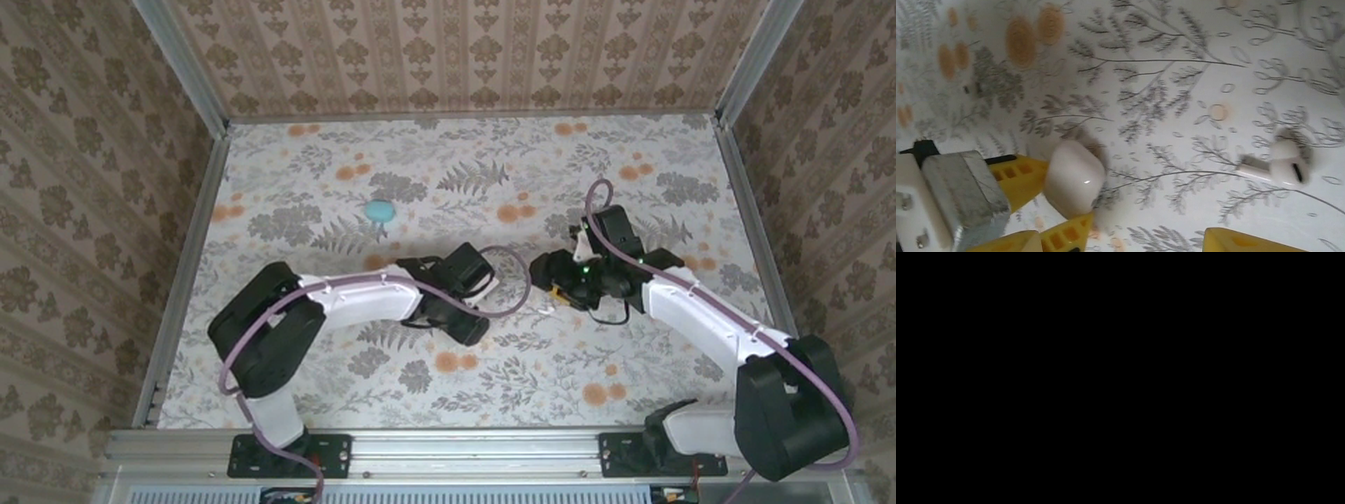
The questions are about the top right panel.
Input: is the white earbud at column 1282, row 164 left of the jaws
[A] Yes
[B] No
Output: B
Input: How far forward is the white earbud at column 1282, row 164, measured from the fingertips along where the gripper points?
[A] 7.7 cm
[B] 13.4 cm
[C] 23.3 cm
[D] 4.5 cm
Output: D
